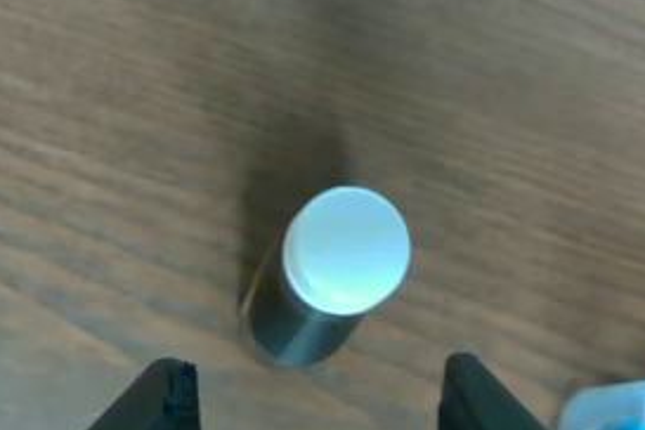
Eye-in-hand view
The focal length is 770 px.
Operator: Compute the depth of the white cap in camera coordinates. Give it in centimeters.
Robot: The camera is 18.8 centimetres from the white cap.
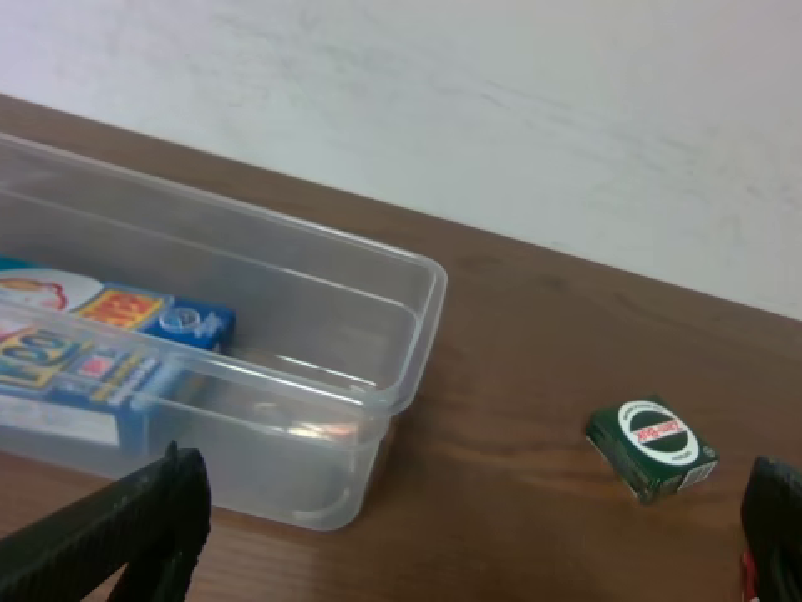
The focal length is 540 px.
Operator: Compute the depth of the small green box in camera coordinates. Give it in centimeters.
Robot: The camera is 33.5 centimetres from the small green box.
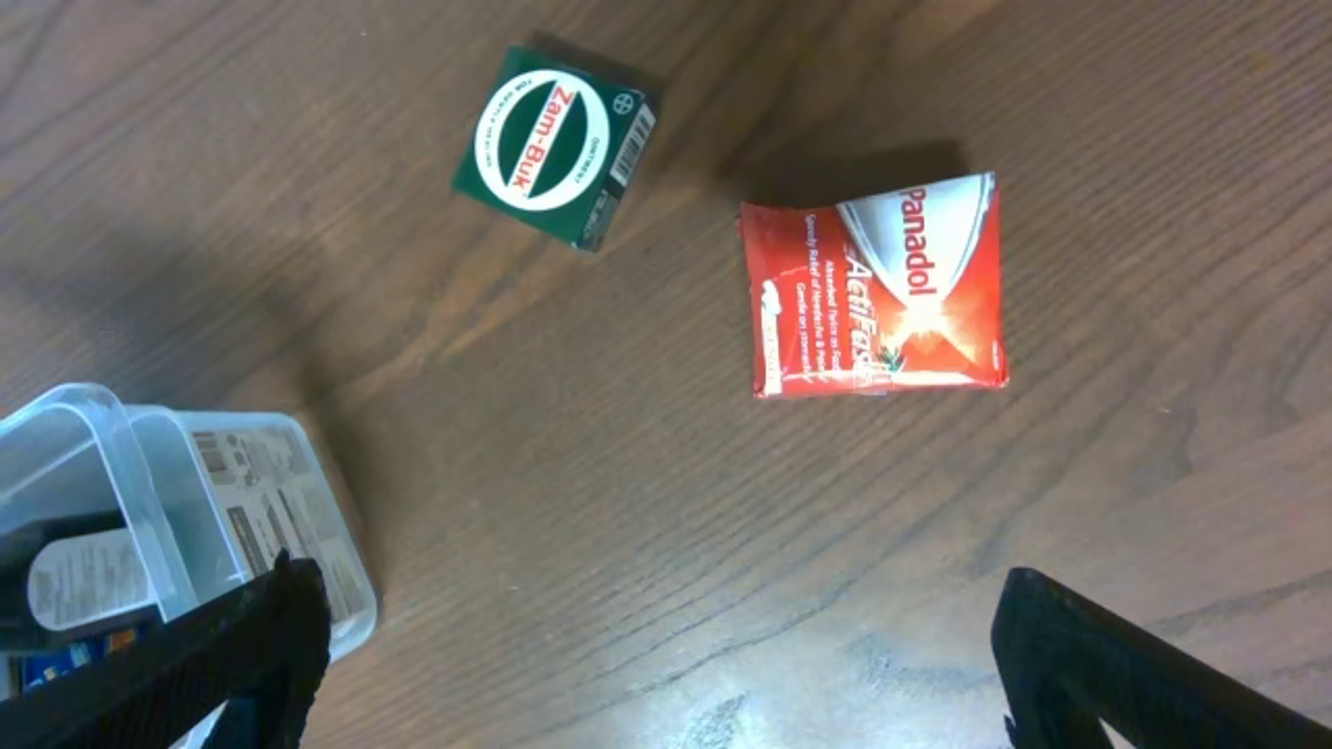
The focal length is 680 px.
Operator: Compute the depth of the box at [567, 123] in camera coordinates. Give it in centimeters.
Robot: The camera is 26.0 centimetres from the box at [567, 123].
